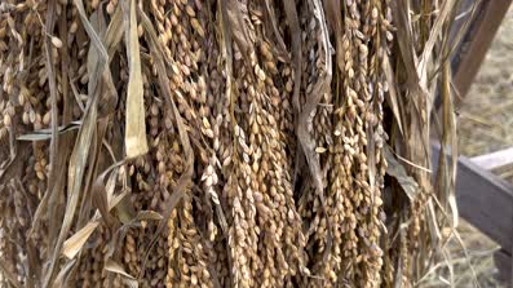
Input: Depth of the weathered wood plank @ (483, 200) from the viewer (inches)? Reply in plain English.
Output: The z-distance from the camera to the weathered wood plank @ (483, 200) is 42.8 inches.
